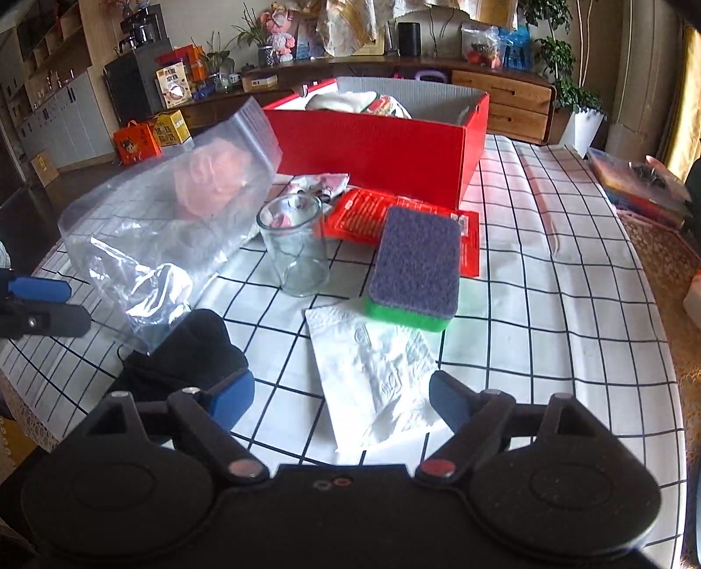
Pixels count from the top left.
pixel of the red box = (377, 153)
